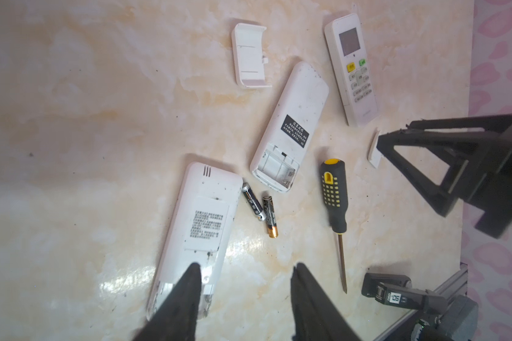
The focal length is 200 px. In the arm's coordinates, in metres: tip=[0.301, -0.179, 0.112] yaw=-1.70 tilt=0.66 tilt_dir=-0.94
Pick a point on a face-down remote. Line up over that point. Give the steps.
Face-down remote: pixel (205, 216)
Where the gripper would land: (191, 220)
Offset right in the picture: about 0.011 m
Offset up in the picture: about 0.001 m
Picture right, in the arm's axes = (cos(yaw), sin(yaw)) = (cos(-1.70), sin(-1.70)) = (-0.129, -0.992)
Picture up, in the arm's axes = (-sin(yaw), cos(yaw)) = (0.992, -0.129)
Move = offset right * picture right + offset up * picture up = 0.011 * (-0.129, -0.992) + 0.001 * (0.992, -0.129) = (0.000, -0.011) m
New position = tip + move = (0.301, -0.179) + (0.000, -0.011) = (0.301, -0.190) m
Distance to move = sqrt(0.000^2 + (-0.011)^2) = 0.011 m
Lined up to begin with (within 0.02 m)? 0.011 < 0.02, so yes
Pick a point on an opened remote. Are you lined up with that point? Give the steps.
Opened remote: pixel (290, 124)
Where the gripper would land: (191, 220)
Offset right in the picture: about 0.103 m
Offset up in the picture: about 0.080 m
Picture right, in the arm's axes = (cos(yaw), sin(yaw)) = (cos(-1.70), sin(-1.70)) = (-0.129, -0.992)
Picture up, in the arm's axes = (-sin(yaw), cos(yaw)) = (0.992, -0.129)
Move = offset right * picture right + offset up * picture up = 0.103 * (-0.129, -0.992) + 0.080 * (0.992, -0.129) = (0.066, -0.112) m
New position = tip + move = (0.301, -0.179) + (0.066, -0.112) = (0.367, -0.291) m
Distance to move = sqrt(0.066^2 + (-0.112)^2) = 0.130 m
Lined up (within 0.02 m)? 0.130 >= 0.02, so no
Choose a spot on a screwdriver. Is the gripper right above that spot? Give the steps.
Screwdriver: pixel (333, 194)
Where the gripper would land: (191, 220)
Offset right in the picture: about 0.169 m
Offset up in the picture: about 0.005 m
Picture right, in the arm's axes = (cos(yaw), sin(yaw)) = (cos(-1.70), sin(-1.70)) = (-0.129, -0.992)
Picture up, in the arm's axes = (-sin(yaw), cos(yaw)) = (0.992, -0.129)
Move = offset right * picture right + offset up * picture up = 0.169 * (-0.129, -0.992) + 0.005 * (0.992, -0.129) = (-0.017, -0.168) m
New position = tip + move = (0.301, -0.179) + (-0.017, -0.168) = (0.284, -0.347) m
Distance to move = sqrt((-0.017)^2 + (-0.168)^2) = 0.169 m
Lined up (within 0.02 m)? 0.169 >= 0.02, so no
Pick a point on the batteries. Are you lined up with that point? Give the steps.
Batteries: pixel (270, 216)
Where the gripper would land: (191, 220)
Offset right in the picture: about 0.085 m
Offset up in the picture: about -0.011 m
Picture right, in the arm's axes = (cos(yaw), sin(yaw)) = (cos(-1.70), sin(-1.70)) = (-0.129, -0.992)
Picture up, in the arm's axes = (-sin(yaw), cos(yaw)) = (0.992, -0.129)
Move = offset right * picture right + offset up * picture up = 0.085 * (-0.129, -0.992) + (-0.011) * (0.992, -0.129) = (-0.022, -0.083) m
New position = tip + move = (0.301, -0.179) + (-0.022, -0.083) = (0.279, -0.262) m
Distance to move = sqrt((-0.022)^2 + (-0.083)^2) = 0.086 m
Lined up (within 0.02 m)? 0.086 >= 0.02, so no
